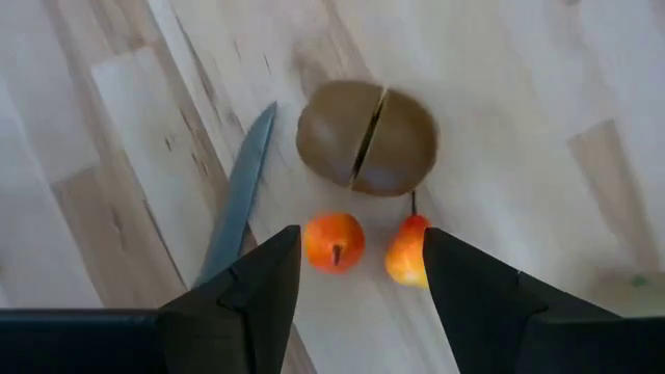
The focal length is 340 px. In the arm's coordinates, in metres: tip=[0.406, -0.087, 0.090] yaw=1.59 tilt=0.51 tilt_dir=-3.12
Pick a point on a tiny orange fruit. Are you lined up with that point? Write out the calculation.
Tiny orange fruit: at (334, 235)
Where the gripper would land: (357, 248)
Offset right in the picture ≈ -0.011 m
Offset up in the picture ≈ 0.006 m
Picture right, in the arm's axes = (cos(yaw), sin(yaw)) = (cos(1.59), sin(1.59)) = (-0.019, 1.000)
Picture up, in the arm's axes = (-sin(yaw), cos(yaw)) = (-1.000, -0.019)
Move = offset right × picture right + offset up × picture up = -0.011 × (-0.019, 1.000) + 0.006 × (-1.000, -0.019) = (-0.006, -0.011) m
Goal = tip + move = (0.406, -0.087) + (-0.006, -0.011) = (0.400, -0.098) m
Distance to move = √((-0.006)² + (-0.011)²) = 0.013 m
Lined up (within 0.02 m)? 0.013 < 0.02, so yes
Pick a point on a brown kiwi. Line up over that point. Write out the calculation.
Brown kiwi: at (366, 138)
Where the gripper would land: (357, 248)
Offset right in the picture ≈ 0.003 m
Offset up in the picture ≈ 0.046 m
Picture right, in the arm's axes = (cos(yaw), sin(yaw)) = (cos(1.59), sin(1.59)) = (-0.019, 1.000)
Picture up, in the arm's axes = (-sin(yaw), cos(yaw)) = (-1.000, -0.019)
Move = offset right × picture right + offset up × picture up = 0.003 × (-0.019, 1.000) + 0.046 × (-1.000, -0.019) = (-0.046, 0.002) m
Goal = tip + move = (0.406, -0.087) + (-0.046, 0.002) = (0.360, -0.085) m
Distance to move = √((-0.046)² + 0.002²) = 0.046 m
Lined up before moving (within 0.02 m)? 0.046 ≥ 0.02, so no
